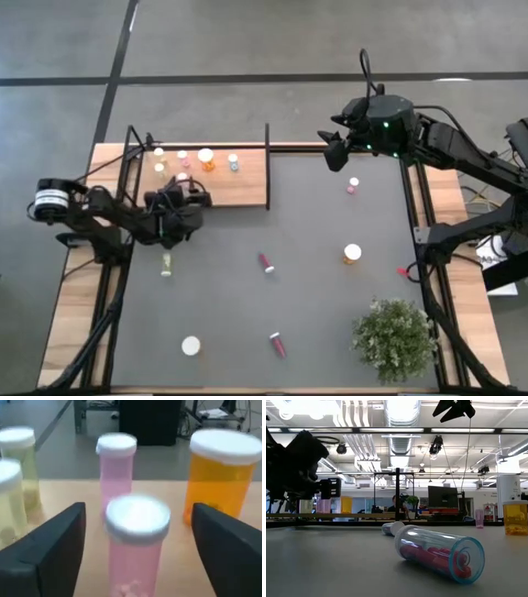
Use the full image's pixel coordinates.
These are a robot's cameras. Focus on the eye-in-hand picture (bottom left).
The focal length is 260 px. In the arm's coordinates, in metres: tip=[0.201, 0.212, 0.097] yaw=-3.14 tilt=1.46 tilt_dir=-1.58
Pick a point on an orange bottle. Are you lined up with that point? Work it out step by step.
Orange bottle: pixel (222, 478)
Where the gripper would land if it went straight down: (140, 513)
Error right in the picture ≈ 0.058 m
Error up in the picture ≈ 0.053 m
Picture right, in the arm's axes = (cos(yaw), sin(yaw)) = (cos(-3.14), sin(-3.14)) = (-1.000, -0.002)
Picture up, in the arm's axes = (-sin(yaw), cos(yaw)) = (0.002, -1.000)
Move = error right · picture right + error up · picture up = 0.058 · (-1.000, -0.002) + 0.053 · (0.002, -1.000) = (-0.058, -0.053) m
Goal = tip + move = (0.201, 0.212) + (-0.058, -0.053) = (0.143, 0.159) m
Distance to move = √((-0.058)² + (-0.053)²) = 0.079 m
Lined up (within 0.02 m)? 0.079 ≥ 0.02, so no
